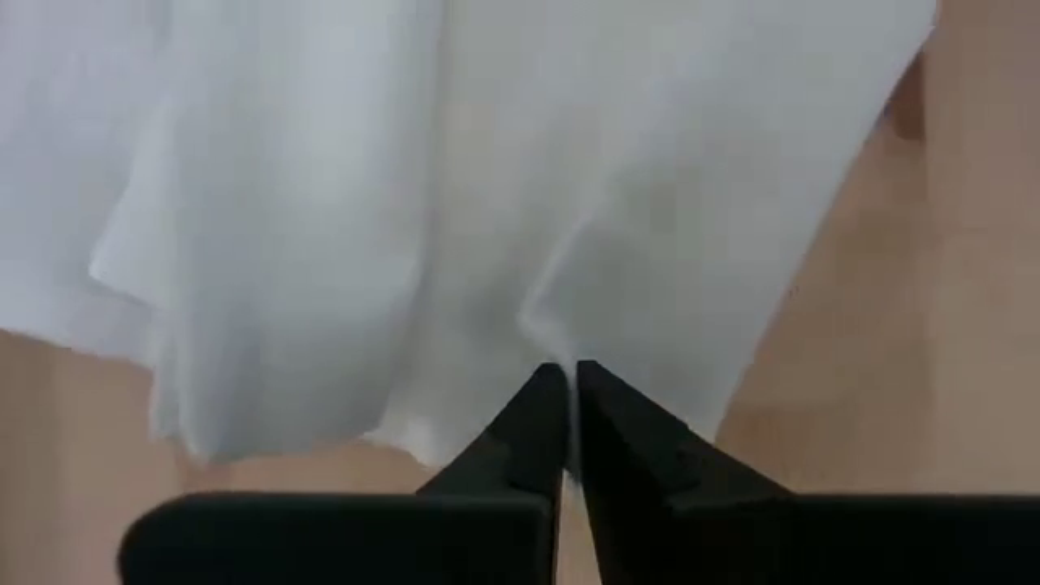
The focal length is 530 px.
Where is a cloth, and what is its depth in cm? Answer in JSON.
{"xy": [463, 189], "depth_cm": 12.0}
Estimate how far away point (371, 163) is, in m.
0.120
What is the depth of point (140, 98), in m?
0.123
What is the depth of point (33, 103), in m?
0.125
